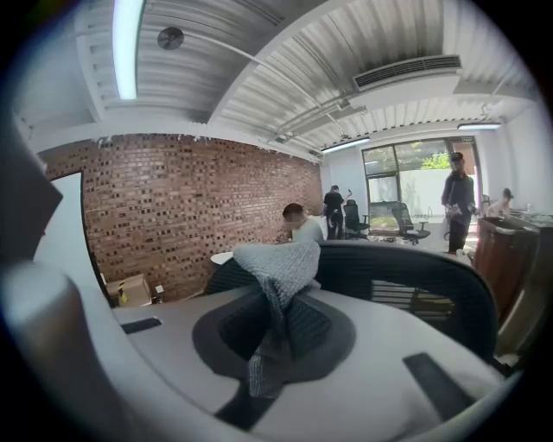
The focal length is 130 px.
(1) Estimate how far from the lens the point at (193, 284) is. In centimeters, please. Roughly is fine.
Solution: It's roughly 156 centimeters from the lens.
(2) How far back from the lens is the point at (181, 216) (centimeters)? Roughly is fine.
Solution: That's 149 centimeters.
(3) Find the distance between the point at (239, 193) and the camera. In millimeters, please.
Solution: Roughly 2094 millimeters.
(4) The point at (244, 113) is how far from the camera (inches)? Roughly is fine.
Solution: 72 inches.
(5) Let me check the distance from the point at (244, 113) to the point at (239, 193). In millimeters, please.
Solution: I get 1420 millimeters.
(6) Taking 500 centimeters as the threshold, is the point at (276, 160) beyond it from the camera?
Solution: no
